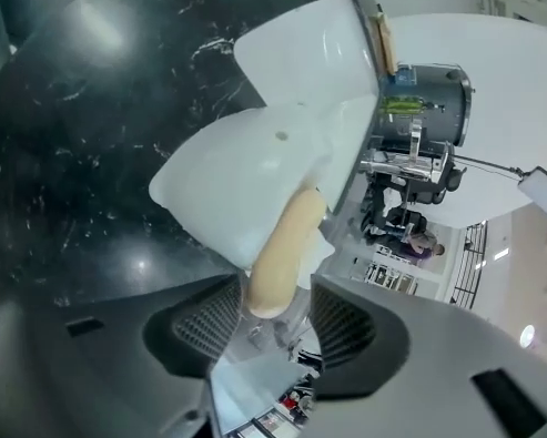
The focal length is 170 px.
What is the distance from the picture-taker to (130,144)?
0.247ft

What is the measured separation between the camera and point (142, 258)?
0.103 meters

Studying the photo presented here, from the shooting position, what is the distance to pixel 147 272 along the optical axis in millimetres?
108

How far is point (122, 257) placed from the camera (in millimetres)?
92

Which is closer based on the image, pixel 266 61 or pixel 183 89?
pixel 183 89

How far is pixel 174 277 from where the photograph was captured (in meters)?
0.127

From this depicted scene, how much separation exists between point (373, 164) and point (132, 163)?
0.486 meters

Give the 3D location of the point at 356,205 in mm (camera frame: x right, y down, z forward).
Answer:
(224, -32, 425)

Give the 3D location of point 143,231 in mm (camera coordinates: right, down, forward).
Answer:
(-88, 11, 99)

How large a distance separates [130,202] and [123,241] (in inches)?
1.07

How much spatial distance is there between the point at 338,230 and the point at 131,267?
1.192 feet

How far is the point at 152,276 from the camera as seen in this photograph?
0.368ft

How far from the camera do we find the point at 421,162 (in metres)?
0.310

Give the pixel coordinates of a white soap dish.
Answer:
(232, 175)

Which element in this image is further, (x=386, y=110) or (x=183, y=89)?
(x=386, y=110)

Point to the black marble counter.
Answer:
(104, 102)

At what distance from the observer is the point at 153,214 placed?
3.95 inches

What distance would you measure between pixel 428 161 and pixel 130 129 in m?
0.518

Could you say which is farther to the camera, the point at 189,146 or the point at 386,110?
the point at 386,110
